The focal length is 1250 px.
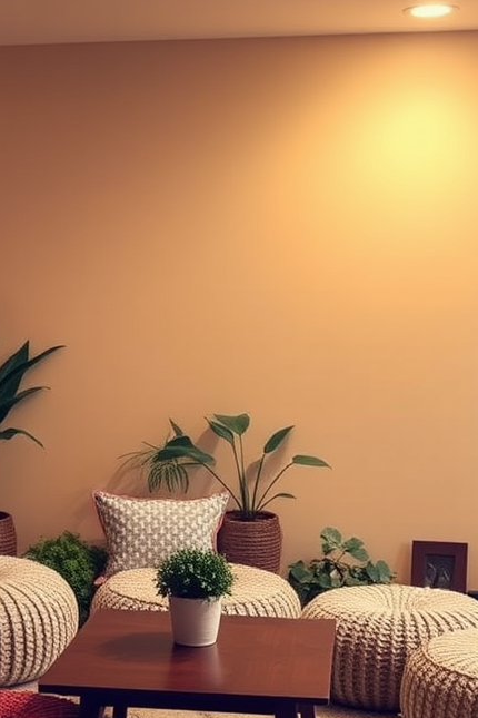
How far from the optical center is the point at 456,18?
4.48 metres

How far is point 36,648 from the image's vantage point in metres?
3.67

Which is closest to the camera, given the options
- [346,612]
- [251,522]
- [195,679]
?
[195,679]

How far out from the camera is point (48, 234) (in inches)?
192

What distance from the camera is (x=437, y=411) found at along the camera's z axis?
477cm

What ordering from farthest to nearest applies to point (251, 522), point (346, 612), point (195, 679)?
1. point (251, 522)
2. point (346, 612)
3. point (195, 679)

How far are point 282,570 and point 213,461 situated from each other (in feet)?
1.64

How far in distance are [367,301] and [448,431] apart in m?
0.58

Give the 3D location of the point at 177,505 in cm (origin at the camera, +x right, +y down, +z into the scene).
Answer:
(-22, 52, 443)

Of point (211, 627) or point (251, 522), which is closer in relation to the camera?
point (211, 627)

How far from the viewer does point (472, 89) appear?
4697mm

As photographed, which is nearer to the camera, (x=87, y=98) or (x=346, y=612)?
(x=346, y=612)

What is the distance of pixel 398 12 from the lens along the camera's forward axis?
4368 millimetres

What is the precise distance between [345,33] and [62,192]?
47.3 inches

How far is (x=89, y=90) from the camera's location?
4.83 meters

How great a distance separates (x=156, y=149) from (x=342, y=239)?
2.57ft

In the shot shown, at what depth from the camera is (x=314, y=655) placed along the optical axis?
315 cm

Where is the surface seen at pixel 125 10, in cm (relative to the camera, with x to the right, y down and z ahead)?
(-38, -115, 427)

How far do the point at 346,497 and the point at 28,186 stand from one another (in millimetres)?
1713

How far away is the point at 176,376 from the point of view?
4859mm

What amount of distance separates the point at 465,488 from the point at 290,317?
0.92 meters

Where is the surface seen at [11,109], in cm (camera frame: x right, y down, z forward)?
(-87, -95, 486)

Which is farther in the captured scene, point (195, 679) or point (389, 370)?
point (389, 370)
